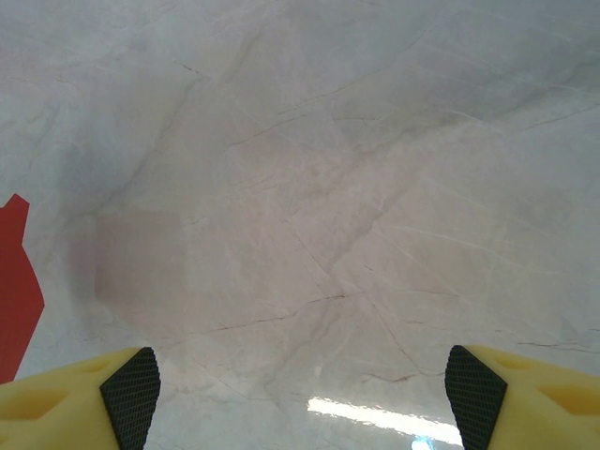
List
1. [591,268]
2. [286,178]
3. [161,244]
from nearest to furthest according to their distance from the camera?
[591,268] < [286,178] < [161,244]

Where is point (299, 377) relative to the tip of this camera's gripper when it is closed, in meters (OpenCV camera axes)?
(0.001, 0.059, 0.136)

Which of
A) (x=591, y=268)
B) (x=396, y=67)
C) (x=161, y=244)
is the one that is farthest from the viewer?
(x=161, y=244)

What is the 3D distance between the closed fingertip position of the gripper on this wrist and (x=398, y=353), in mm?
120

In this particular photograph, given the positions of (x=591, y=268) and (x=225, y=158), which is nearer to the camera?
(x=591, y=268)

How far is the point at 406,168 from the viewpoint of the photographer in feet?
0.624

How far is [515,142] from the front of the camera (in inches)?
6.46

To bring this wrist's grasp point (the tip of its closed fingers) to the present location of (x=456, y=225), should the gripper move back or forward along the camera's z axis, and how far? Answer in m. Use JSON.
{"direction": "forward", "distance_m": 0.086}

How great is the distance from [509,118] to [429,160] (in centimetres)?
3.8

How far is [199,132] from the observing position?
26.8cm

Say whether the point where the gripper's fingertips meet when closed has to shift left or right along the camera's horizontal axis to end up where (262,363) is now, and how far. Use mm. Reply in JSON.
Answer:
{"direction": "left", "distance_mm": 24}

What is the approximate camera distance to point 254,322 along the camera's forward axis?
0.807 feet

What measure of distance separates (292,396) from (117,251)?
201 mm

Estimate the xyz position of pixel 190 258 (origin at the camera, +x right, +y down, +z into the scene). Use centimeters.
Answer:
(-7.9, 2.4, 27.6)

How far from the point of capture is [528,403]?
62mm

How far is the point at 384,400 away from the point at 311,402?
0.048 metres

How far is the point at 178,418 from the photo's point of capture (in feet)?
0.947

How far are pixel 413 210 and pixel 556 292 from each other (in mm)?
71

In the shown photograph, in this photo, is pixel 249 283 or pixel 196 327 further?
pixel 196 327

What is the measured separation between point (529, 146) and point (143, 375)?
173 mm

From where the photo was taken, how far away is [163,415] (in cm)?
29.8

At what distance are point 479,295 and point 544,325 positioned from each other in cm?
2.8

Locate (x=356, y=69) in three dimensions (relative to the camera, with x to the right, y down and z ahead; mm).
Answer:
(34, -87, 203)

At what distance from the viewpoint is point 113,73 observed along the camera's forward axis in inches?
12.61

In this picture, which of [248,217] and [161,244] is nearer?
[248,217]

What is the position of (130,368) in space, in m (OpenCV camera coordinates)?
(-0.036, 0.031, 0.080)

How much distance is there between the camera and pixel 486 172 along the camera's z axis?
0.171 meters
